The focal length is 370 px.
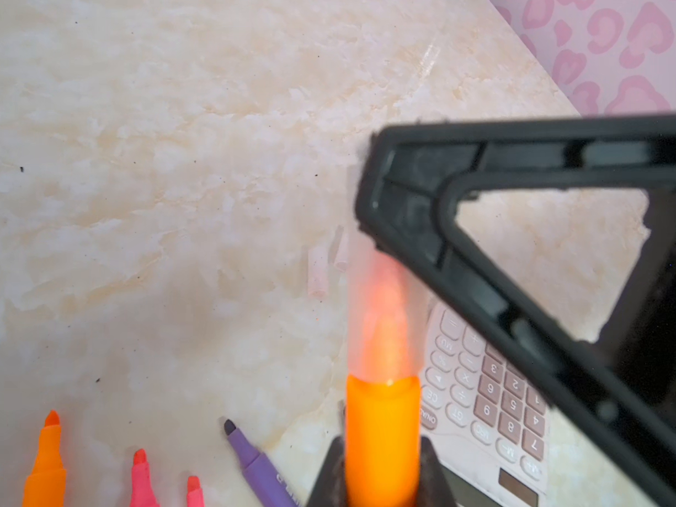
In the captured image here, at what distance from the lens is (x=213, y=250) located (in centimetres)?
28.0

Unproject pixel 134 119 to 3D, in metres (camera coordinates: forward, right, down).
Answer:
(0.308, -0.157, -0.098)

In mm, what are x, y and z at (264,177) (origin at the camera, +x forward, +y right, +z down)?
(321, -60, -60)

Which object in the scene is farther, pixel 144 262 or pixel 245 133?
pixel 245 133

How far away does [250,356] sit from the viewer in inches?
10.03

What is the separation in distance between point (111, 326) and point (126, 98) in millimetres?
177

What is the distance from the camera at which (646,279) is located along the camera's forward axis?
69 millimetres

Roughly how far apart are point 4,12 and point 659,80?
76.7 centimetres

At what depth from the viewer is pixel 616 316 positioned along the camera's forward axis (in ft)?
0.248

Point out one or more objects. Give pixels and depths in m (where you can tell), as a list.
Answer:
- pink calculator (493, 403): 0.265 m
- orange pen (382, 419)

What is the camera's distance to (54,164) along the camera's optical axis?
275mm

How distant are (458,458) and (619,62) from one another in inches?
24.79

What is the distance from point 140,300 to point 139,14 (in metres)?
0.264

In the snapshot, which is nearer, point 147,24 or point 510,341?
point 510,341

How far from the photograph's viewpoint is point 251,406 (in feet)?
0.793

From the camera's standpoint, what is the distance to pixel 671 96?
0.494 meters

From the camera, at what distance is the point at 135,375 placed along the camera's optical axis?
0.233 metres

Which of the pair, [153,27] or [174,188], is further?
[153,27]
